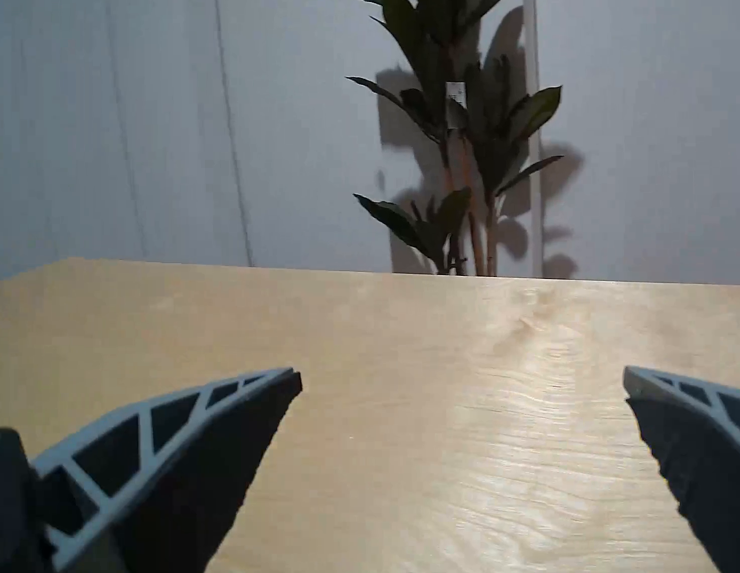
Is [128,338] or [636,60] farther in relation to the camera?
[636,60]

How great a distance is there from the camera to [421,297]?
0.529 meters

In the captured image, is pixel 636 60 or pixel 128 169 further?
pixel 128 169

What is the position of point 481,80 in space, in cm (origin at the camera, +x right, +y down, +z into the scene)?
(29.5, -57.5, 129.2)

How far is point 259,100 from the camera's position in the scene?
6.489ft

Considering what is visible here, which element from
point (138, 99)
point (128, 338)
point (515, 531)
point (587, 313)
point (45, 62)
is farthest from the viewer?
point (138, 99)

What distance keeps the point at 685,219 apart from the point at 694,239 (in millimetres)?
72

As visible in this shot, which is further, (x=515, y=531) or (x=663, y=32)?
(x=663, y=32)

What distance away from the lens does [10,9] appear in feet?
5.185

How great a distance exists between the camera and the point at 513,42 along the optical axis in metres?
1.293

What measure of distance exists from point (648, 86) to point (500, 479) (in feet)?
4.907

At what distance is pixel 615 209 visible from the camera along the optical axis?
1485mm

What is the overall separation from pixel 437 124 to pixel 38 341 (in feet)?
3.471

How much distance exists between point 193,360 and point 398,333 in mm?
180

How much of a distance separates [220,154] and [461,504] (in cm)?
204.5

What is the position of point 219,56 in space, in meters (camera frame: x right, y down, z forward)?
(-0.643, -0.934, 1.988)

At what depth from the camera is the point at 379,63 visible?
153.9cm

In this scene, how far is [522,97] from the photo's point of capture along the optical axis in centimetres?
133.1

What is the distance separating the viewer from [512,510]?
234mm

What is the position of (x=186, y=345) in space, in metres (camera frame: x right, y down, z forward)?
(-0.176, 0.057, 0.491)

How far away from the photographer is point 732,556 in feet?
0.226

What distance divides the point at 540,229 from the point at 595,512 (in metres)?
1.444

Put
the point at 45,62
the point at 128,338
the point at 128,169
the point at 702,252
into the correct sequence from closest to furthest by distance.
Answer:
the point at 128,338, the point at 702,252, the point at 45,62, the point at 128,169
